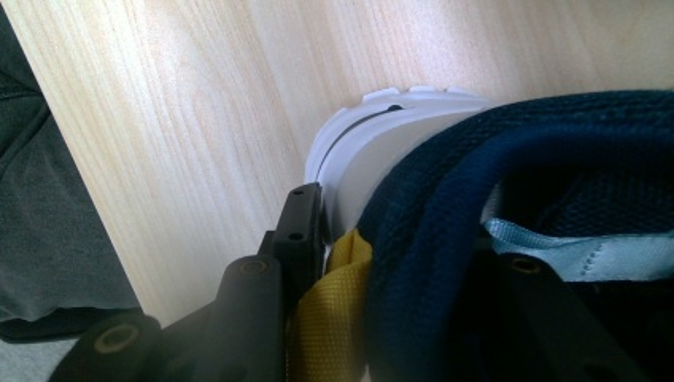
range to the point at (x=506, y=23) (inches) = 5.0
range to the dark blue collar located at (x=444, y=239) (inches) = 2.6
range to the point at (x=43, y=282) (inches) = 11.1
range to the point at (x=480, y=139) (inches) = 2.8
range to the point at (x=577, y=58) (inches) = 5.0
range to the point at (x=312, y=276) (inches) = 3.1
